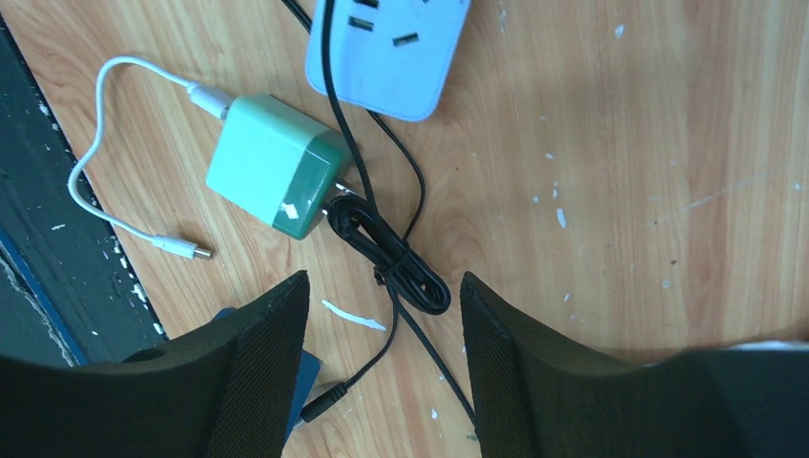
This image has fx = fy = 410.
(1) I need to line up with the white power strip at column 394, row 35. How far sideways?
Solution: Close to 0.4 cm to the right.
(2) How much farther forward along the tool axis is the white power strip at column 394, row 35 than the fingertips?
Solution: Approx. 4.1 cm.
